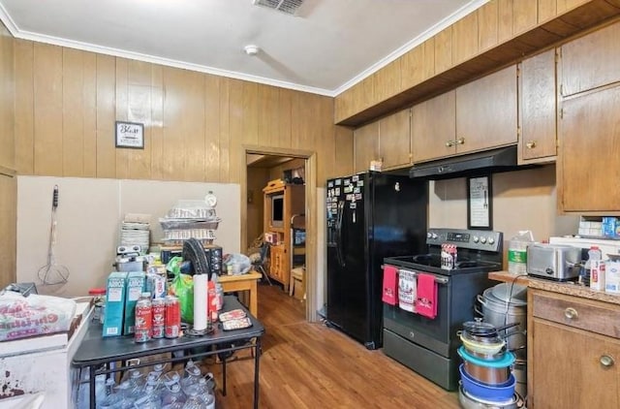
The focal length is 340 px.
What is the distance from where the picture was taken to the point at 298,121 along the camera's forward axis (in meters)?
3.88

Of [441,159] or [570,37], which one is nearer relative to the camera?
[570,37]

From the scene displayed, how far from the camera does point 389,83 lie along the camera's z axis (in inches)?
122

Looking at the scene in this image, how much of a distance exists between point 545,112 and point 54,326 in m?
2.76

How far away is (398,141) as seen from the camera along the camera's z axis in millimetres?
3369

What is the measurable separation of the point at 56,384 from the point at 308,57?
2925 millimetres

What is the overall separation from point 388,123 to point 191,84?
2.04 m

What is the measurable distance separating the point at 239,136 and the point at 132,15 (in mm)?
1398

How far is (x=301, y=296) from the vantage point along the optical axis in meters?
4.98

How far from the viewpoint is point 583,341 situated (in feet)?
5.59

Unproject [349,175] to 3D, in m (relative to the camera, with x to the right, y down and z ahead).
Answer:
(0.44, -0.32, 3.75)

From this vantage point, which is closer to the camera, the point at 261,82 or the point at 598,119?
the point at 598,119

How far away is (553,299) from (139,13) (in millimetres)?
3243

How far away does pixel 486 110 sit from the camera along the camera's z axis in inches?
97.8

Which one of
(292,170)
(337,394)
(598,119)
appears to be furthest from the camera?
(292,170)

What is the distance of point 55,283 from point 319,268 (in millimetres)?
2539

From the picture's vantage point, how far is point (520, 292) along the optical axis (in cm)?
223

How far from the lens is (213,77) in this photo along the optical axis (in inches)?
135

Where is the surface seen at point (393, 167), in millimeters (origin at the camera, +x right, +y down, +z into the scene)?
(853, -380, 3422)

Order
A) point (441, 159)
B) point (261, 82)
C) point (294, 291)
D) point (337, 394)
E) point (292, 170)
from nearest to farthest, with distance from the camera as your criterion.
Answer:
point (337, 394)
point (441, 159)
point (261, 82)
point (294, 291)
point (292, 170)

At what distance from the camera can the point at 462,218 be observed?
305cm

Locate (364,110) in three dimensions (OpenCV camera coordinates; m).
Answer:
(0.57, -0.98, 3.52)

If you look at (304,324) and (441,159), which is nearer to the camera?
(441,159)
